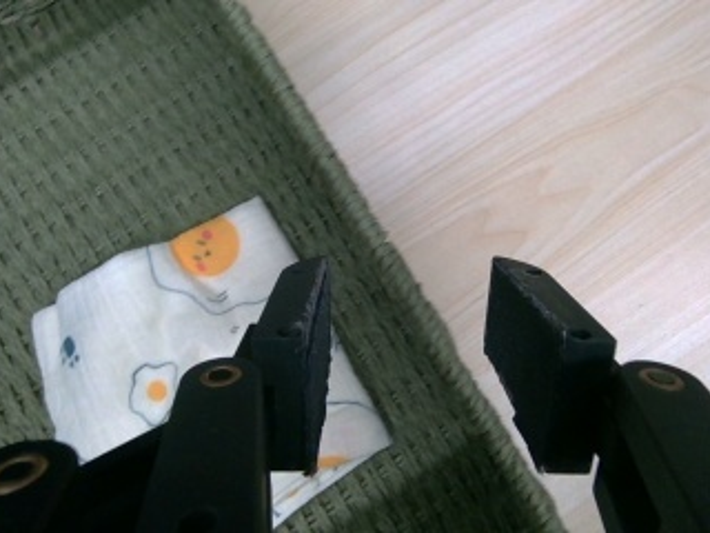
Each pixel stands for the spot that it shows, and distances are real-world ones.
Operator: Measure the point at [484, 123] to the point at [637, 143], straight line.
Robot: 8.3 cm
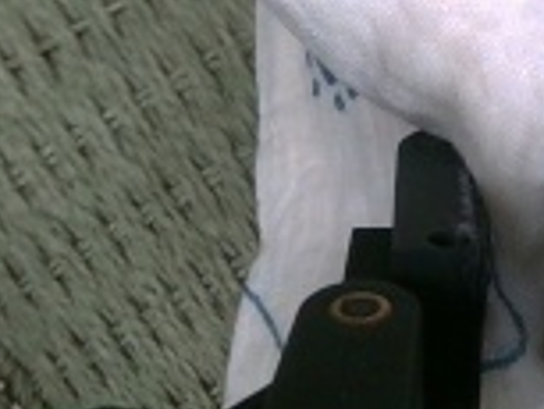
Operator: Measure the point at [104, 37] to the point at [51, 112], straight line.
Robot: 2.6 cm
